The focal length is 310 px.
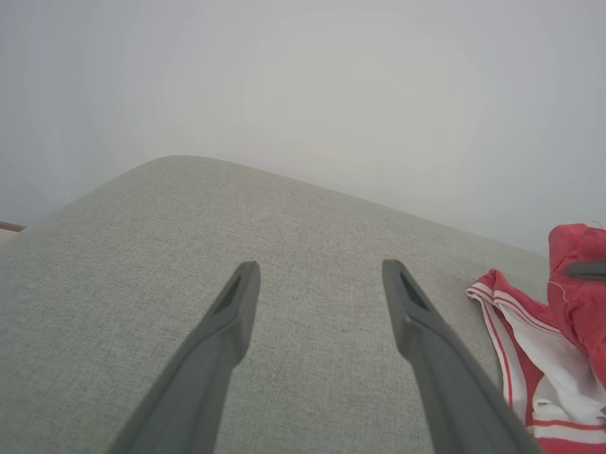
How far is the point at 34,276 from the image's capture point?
0.838 ft

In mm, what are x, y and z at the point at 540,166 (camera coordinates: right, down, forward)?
(489, -126, 596)

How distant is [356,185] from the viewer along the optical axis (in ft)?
2.212

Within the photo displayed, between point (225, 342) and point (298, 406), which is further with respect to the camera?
point (298, 406)

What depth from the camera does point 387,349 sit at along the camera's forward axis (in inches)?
9.72

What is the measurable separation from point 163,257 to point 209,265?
4.3 cm

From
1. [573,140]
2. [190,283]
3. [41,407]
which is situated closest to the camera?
[41,407]

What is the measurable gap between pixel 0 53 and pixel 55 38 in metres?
0.098

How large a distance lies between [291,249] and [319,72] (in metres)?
0.396

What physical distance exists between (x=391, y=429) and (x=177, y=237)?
251 millimetres

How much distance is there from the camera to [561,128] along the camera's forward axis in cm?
55.2

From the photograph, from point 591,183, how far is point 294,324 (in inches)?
28.75

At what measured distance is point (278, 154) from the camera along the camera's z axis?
668 mm

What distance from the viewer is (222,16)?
0.548m

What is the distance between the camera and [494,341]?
278mm

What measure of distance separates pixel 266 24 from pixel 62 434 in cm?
60.6

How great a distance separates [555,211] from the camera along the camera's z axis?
642mm

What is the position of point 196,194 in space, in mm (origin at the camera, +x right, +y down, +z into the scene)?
(-132, -41, 396)

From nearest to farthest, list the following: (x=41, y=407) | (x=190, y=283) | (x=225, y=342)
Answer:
(x=225, y=342)
(x=41, y=407)
(x=190, y=283)

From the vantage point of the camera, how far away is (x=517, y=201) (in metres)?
0.642

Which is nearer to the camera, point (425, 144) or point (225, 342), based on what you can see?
point (225, 342)

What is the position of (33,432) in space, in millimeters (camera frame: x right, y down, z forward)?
(-149, 114, 175)

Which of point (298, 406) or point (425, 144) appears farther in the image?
point (425, 144)
